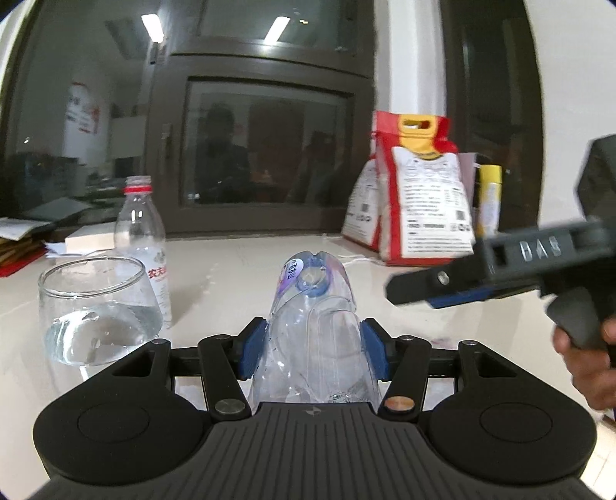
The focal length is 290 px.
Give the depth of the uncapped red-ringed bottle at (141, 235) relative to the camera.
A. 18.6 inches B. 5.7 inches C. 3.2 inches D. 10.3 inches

D. 10.3 inches

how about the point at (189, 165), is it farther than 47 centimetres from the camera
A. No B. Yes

B. Yes

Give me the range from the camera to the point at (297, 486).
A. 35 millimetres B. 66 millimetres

A. 35 millimetres

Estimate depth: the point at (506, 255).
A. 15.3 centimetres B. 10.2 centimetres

B. 10.2 centimetres

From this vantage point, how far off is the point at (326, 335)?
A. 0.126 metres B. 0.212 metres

A. 0.126 metres

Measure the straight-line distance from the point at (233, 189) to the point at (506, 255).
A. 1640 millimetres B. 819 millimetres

B. 819 millimetres

